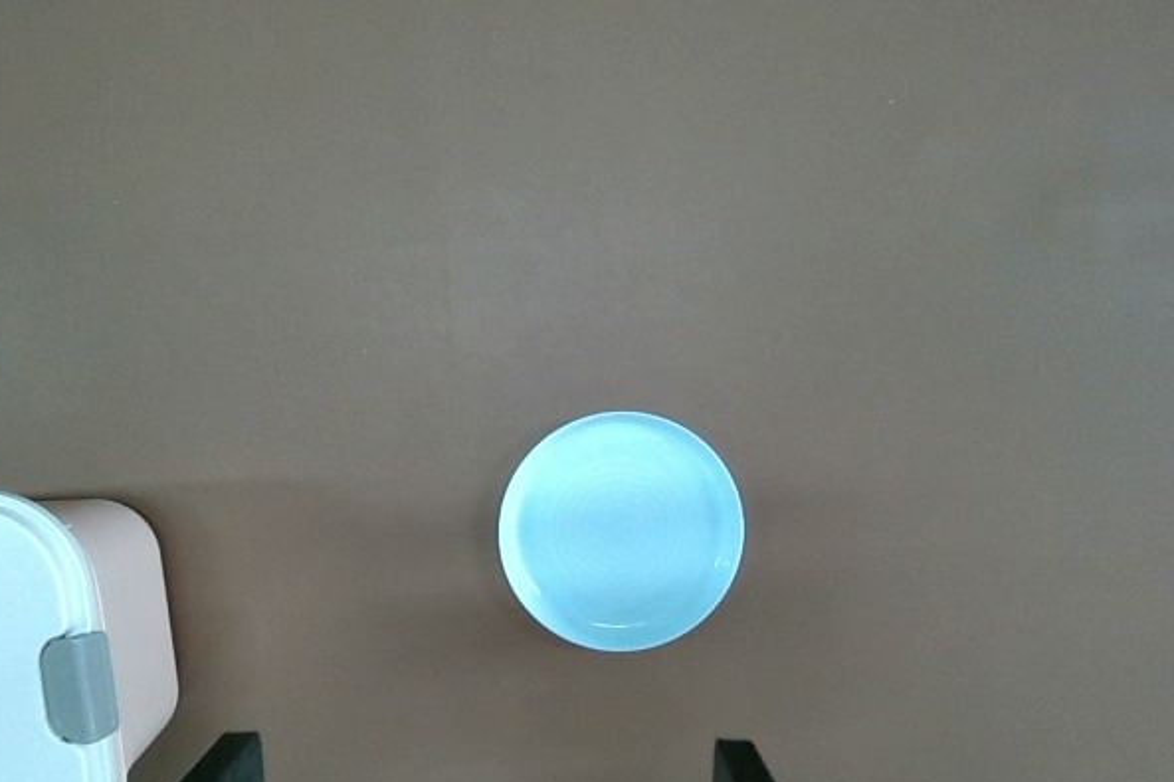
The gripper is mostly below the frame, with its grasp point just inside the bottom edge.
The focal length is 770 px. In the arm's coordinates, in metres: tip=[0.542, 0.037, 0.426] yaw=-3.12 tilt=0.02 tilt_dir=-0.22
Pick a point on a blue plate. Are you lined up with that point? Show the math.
Blue plate: at (622, 513)
Going straight down, the gripper lands at: (536, 495)
Gap right in the picture ~ 0.066 m
Gap up in the picture ~ -0.016 m
Picture right, in the arm's axes = (cos(yaw), sin(yaw)) = (cos(-3.12), sin(-3.12)) = (-1.000, -0.022)
Picture up, in the arm's axes = (-sin(yaw), cos(yaw)) = (0.022, -1.000)
Move = gap right * picture right + gap up * picture up = 0.066 * (-1.000, -0.022) + (-0.016) * (0.022, -1.000) = (-0.066, 0.015) m
New position = tip + move = (0.542, 0.037) + (-0.066, 0.015) = (0.476, 0.052) m
Length of the move = sqrt((-0.066)**2 + 0.015**2) = 0.068 m
Lined up (within 0.02 m)? 0.068 >= 0.02, so no
